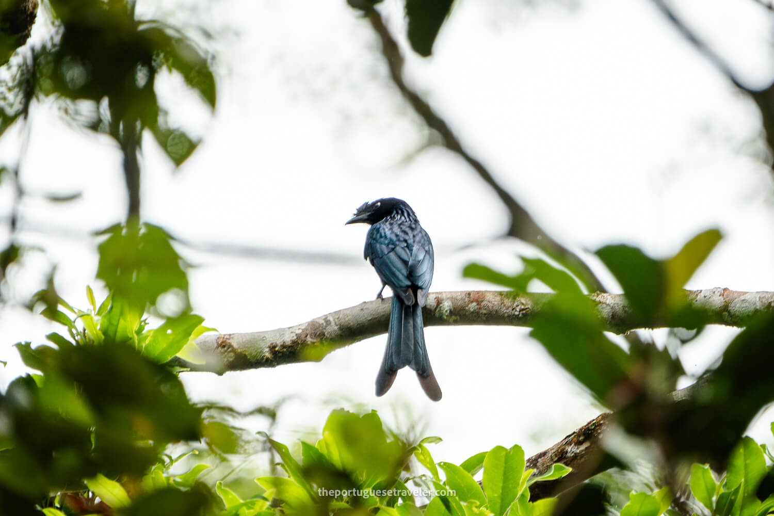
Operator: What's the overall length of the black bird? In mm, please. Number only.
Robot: 236
